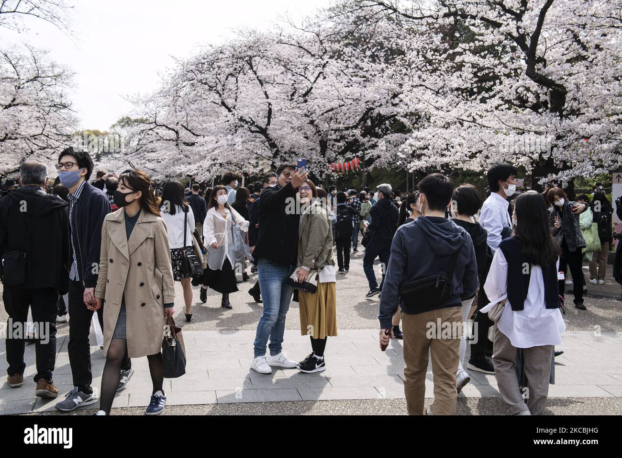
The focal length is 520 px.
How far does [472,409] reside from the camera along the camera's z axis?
4.29m

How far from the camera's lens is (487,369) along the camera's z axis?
17.1 feet

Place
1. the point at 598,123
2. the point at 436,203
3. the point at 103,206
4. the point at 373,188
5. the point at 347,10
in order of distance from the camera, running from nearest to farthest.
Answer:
the point at 436,203, the point at 103,206, the point at 598,123, the point at 347,10, the point at 373,188

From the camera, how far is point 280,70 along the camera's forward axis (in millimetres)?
23172

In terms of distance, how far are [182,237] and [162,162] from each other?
970 inches

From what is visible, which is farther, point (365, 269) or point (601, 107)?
point (601, 107)

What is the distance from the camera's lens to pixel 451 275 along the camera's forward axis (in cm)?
341

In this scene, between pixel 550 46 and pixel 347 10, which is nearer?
pixel 550 46

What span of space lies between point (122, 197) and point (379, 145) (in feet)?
66.3

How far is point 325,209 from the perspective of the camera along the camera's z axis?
518 centimetres

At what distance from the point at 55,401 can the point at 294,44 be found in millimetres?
21801

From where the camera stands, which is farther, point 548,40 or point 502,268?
point 548,40

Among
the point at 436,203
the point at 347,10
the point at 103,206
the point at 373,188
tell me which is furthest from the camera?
the point at 373,188

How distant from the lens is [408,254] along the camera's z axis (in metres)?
3.42

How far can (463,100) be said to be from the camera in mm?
18875

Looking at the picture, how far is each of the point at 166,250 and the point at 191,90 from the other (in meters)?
23.4

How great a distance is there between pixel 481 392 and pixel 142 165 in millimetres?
30333

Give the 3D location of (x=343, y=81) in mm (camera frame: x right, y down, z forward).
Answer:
(1409, -6439, 22672)

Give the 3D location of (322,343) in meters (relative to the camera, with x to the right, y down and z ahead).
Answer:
(0.11, 1.11, 5.04)

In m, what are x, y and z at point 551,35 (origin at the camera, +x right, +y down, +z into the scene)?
(6.57, -5.26, 14.16)

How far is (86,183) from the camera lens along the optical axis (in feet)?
14.0

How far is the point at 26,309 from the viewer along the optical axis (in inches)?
181

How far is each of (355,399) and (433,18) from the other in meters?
17.0
